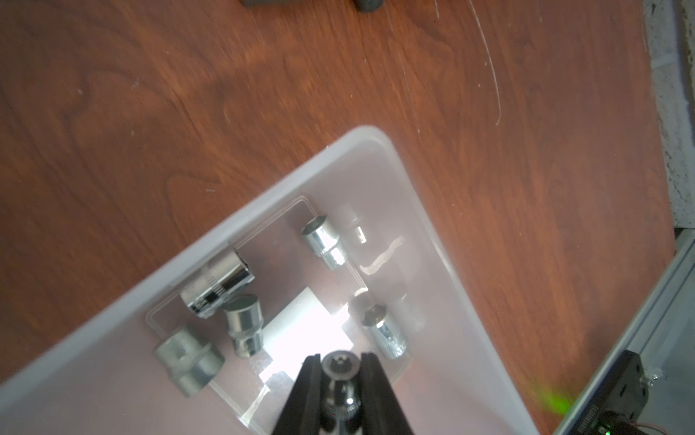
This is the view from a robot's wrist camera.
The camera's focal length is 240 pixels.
[request] Any idea how wide the shiny steel socket seen at column 322, row 237 is? Tell me briefly.
[reply] Best guess: 15 millimeters.
[request] The shiny steel socket seen at column 322, row 237 — real length? Tell me briefly.
[reply] around 28 millimeters
[request] Would you mind estimating how wide the small metal socket seen at column 192, row 360 is? Tell me briefly.
[reply] Around 24 millimeters, I'd say.
